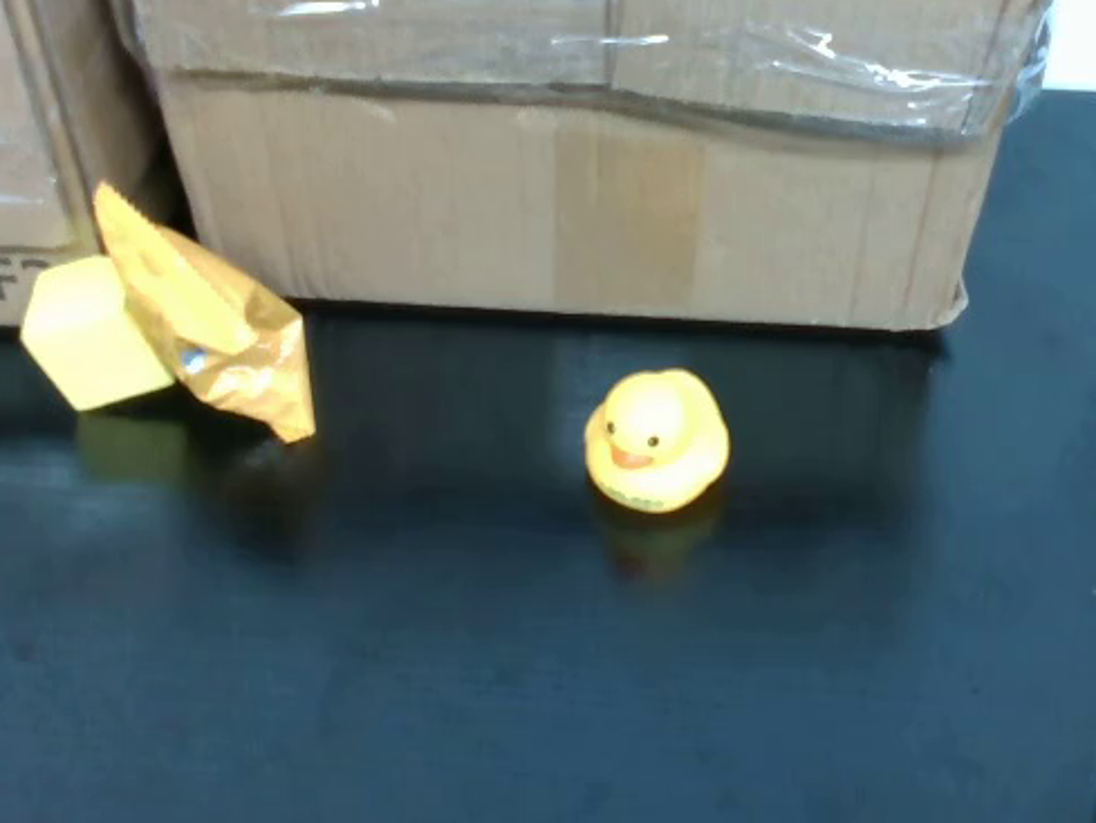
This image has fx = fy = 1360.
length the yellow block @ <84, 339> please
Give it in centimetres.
5.2 centimetres.

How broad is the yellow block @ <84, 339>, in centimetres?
3.3 centimetres.

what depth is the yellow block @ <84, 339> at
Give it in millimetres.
450 millimetres.

